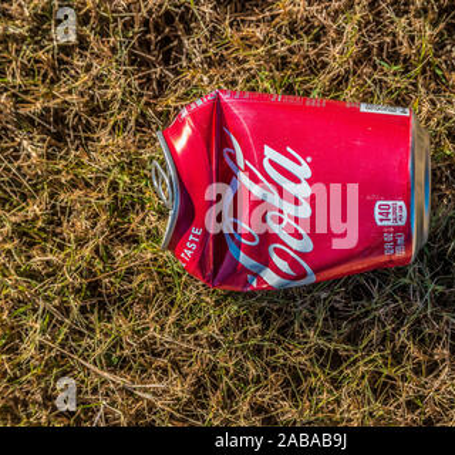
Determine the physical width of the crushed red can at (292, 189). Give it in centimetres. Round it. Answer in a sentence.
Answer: The span of the crushed red can at (292, 189) from edge to edge is 7 centimeters.
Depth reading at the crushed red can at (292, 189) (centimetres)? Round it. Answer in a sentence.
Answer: Measured from the camera, the crushed red can at (292, 189) is 23 centimeters away.
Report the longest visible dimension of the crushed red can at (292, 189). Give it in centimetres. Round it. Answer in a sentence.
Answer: The estimate for the length of the crushed red can at (292, 189) is 11 centimeters.
